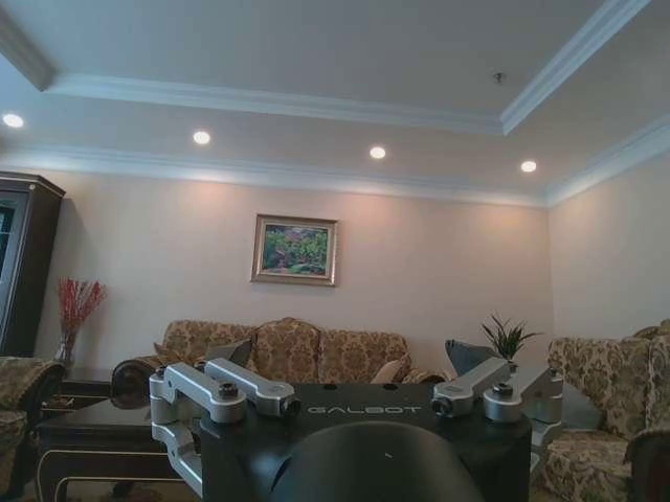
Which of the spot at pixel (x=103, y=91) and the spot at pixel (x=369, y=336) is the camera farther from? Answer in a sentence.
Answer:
I think the spot at pixel (x=369, y=336).
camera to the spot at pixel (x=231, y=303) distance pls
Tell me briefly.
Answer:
Around 3.73 meters.
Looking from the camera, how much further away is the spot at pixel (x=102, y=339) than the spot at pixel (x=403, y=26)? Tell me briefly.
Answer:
Estimated 1.24 meters.
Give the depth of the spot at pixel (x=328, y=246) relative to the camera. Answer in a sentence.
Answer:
The spot at pixel (x=328, y=246) sits about 3.92 meters away.
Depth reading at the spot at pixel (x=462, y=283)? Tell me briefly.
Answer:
About 3.99 meters from the camera.
